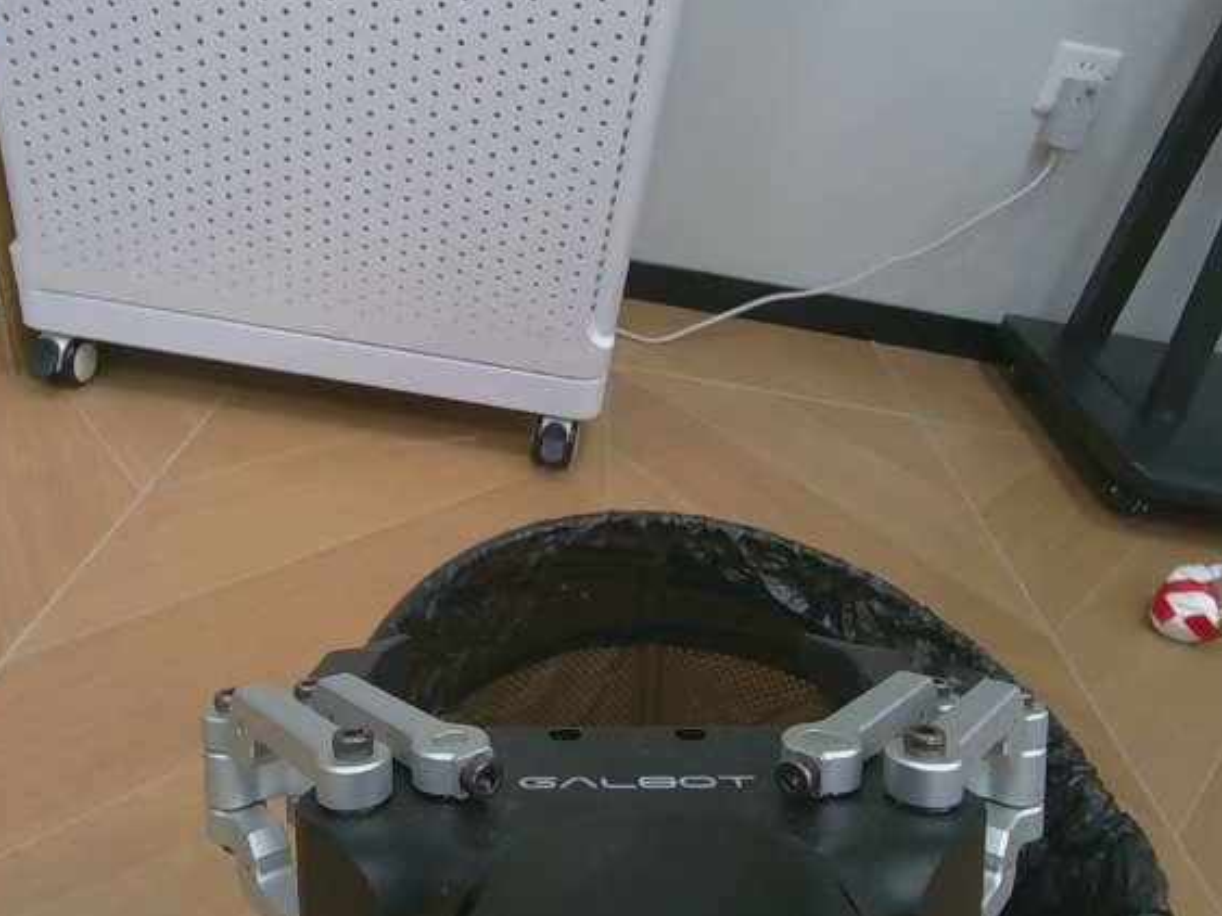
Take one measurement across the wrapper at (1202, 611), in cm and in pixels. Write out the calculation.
Actual size ≈ 7.2 cm
Endpoints: (1202, 563), (1202, 643)
Apparent size = 643 - 563 = 80 px
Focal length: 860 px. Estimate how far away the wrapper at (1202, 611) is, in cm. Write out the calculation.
Depth = focal length · actual size / apparent size = 860 · 7.2 / 80 = 77.4 cm
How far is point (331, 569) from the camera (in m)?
0.661
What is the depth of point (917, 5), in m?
1.031
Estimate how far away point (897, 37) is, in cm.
105.1
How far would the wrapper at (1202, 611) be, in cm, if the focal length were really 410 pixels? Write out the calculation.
Depth = focal length · actual size / apparent size = 410 · 7.2 / 80 = 36.9 cm
